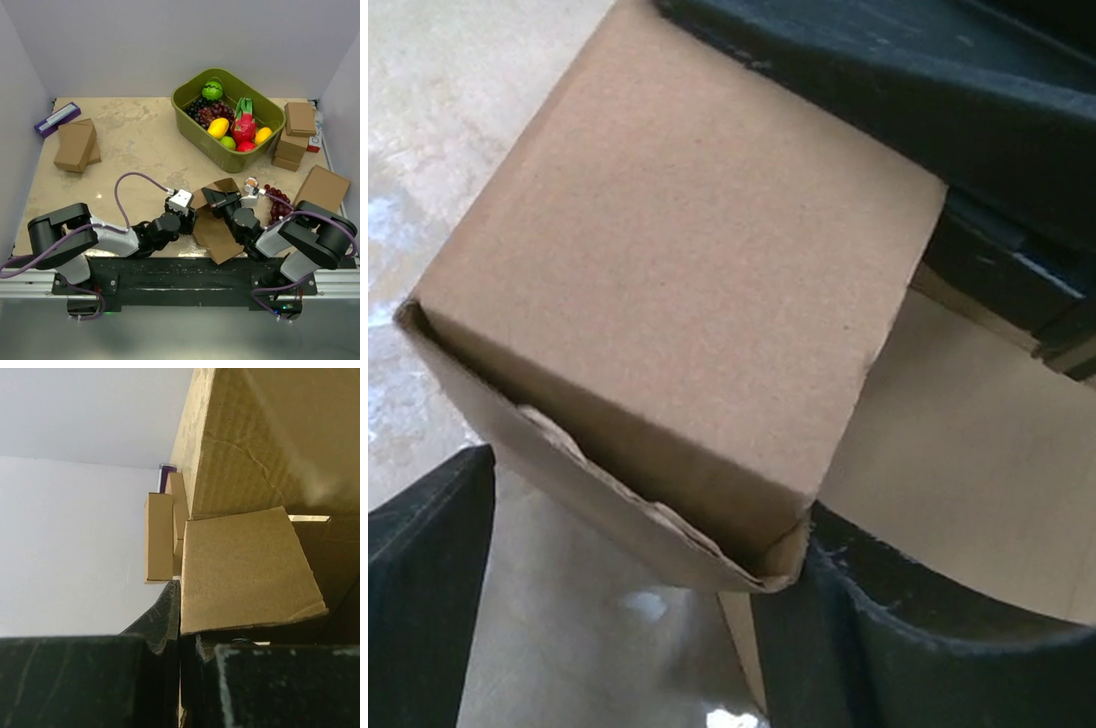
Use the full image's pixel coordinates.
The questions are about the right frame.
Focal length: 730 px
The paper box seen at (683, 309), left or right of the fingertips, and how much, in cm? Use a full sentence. The arm's lateral step to align the jaws with the paper box seen at (683, 309) is 1.1 cm right.
